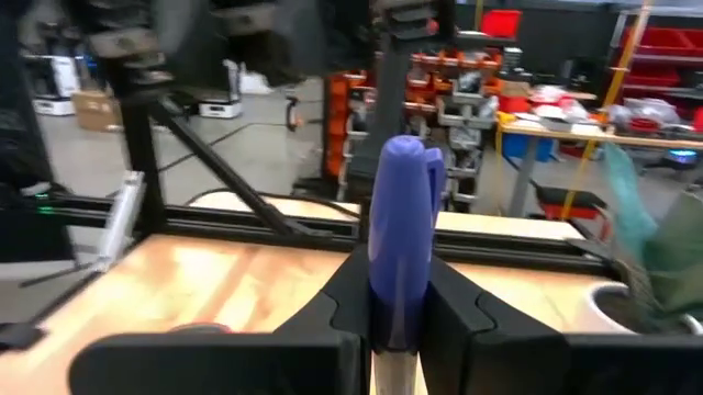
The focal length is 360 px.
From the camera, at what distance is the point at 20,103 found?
1.408 metres

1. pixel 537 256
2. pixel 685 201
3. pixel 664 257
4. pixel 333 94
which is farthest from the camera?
pixel 333 94

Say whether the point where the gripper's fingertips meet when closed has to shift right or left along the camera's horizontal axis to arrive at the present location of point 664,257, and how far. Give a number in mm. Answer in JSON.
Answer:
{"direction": "right", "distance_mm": 247}

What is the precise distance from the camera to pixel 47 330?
374mm

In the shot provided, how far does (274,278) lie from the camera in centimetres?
48.1

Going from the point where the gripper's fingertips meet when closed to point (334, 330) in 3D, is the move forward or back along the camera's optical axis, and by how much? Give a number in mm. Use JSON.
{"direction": "back", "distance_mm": 51}

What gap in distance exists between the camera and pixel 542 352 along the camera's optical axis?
0.040 m

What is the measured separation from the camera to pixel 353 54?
164mm

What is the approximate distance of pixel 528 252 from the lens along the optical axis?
0.546 m

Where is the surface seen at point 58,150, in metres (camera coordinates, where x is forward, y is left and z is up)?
(3.438, 2.887, 0.476)

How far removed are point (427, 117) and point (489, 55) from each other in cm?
45.9

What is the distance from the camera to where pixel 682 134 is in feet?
6.561

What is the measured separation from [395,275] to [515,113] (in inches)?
97.74

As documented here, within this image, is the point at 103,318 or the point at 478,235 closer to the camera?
the point at 103,318

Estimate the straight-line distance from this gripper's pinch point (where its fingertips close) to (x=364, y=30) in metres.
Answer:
0.109

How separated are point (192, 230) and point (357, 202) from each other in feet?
0.877

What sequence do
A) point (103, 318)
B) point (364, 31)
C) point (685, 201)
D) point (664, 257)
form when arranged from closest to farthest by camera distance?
point (364, 31), point (685, 201), point (664, 257), point (103, 318)

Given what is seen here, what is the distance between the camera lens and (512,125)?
200.7 centimetres

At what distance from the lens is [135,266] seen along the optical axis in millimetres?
487

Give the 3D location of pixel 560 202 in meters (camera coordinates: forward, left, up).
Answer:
(2.111, -1.249, -0.019)

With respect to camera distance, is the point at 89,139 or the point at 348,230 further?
the point at 89,139

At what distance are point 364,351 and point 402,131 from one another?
1.546ft

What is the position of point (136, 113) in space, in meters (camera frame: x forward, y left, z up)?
(0.493, 0.303, 0.121)

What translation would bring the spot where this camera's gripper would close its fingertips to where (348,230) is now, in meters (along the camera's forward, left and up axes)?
(0.476, 0.017, -0.034)

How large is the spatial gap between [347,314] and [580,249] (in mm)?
614

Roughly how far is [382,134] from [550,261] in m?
0.316

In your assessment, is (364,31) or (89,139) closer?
(364,31)
